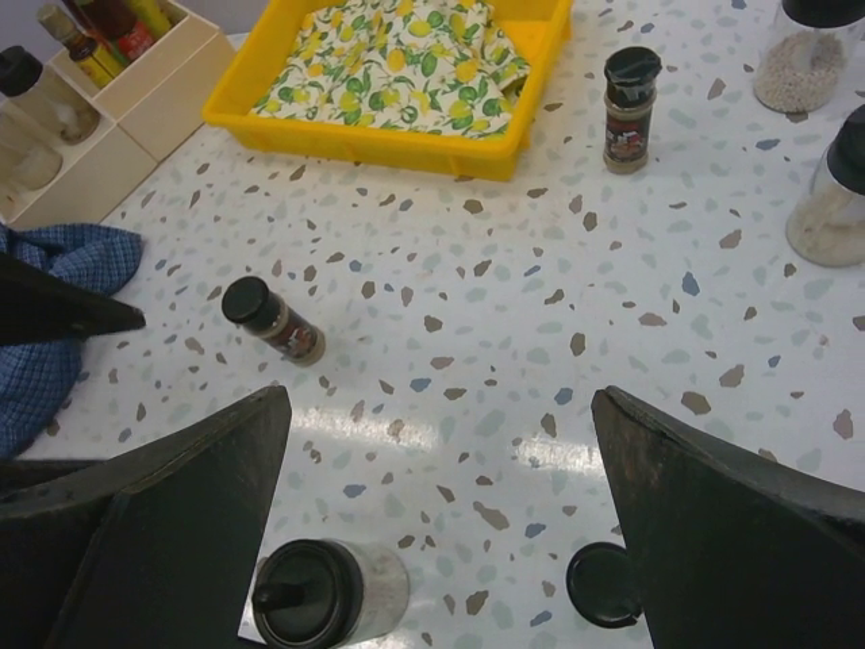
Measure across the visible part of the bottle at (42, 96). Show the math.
Real size ≈ 6.3 cm
Edge pixels: (27, 115), (58, 78)
Apparent size = √((58 - 27)² + (115 - 78)²) = 48 px
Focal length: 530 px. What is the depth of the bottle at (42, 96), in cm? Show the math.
Depth = focal length × real size / apparent size = 530 × 6.3 / 48 = 69.6 cm
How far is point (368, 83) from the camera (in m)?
0.57
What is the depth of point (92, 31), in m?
0.65
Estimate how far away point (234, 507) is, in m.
0.11
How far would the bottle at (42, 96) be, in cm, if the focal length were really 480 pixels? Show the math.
Depth = focal length × real size / apparent size = 480 × 6.3 / 48 = 63.0 cm
